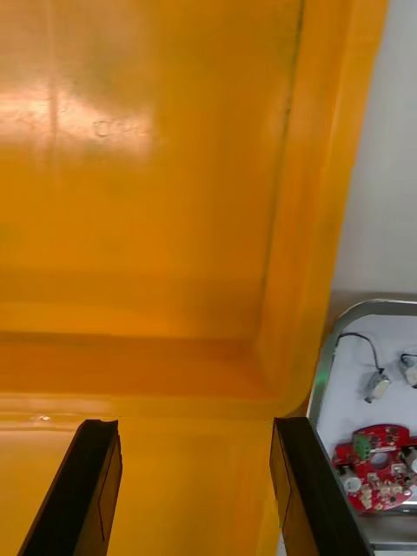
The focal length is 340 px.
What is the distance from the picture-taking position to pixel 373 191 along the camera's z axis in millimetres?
246

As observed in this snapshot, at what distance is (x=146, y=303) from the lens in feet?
0.863

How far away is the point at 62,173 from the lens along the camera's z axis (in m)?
0.230

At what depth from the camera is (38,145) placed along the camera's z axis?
0.735 ft

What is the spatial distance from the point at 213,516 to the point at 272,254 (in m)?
0.275

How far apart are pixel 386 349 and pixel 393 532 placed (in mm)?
194

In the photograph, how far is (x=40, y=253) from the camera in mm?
247

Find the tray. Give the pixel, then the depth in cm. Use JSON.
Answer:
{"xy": [323, 382], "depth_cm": 27.2}

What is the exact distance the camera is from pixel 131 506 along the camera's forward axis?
0.328 metres

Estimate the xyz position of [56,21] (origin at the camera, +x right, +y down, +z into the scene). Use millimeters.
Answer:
(-86, -149, 203)

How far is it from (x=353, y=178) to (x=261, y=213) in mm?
70

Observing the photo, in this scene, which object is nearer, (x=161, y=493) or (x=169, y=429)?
(x=169, y=429)

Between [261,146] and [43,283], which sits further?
[43,283]

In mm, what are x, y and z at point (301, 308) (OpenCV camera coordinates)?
(59, 23, 197)

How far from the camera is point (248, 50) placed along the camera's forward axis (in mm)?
213

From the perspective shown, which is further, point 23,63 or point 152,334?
point 152,334

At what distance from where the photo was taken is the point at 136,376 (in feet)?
0.758

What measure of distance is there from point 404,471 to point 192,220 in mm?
308
